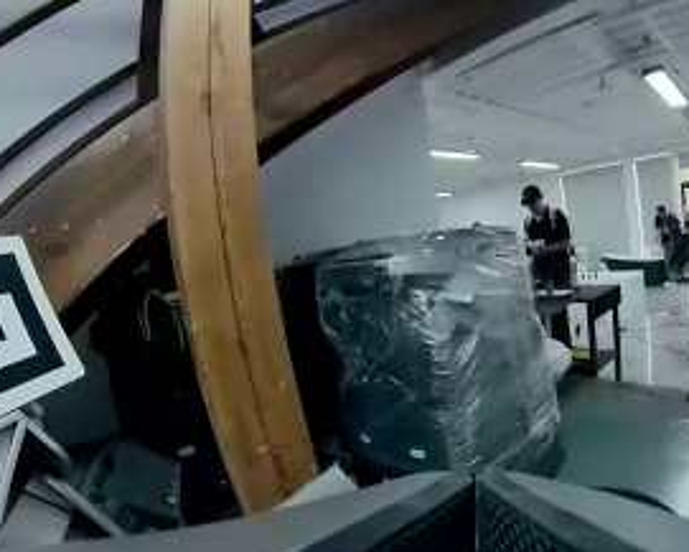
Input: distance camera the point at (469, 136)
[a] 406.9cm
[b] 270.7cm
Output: [a] 406.9cm
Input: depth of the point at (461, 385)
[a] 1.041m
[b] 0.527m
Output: [a] 1.041m
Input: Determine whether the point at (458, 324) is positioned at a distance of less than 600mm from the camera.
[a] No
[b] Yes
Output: [a] No
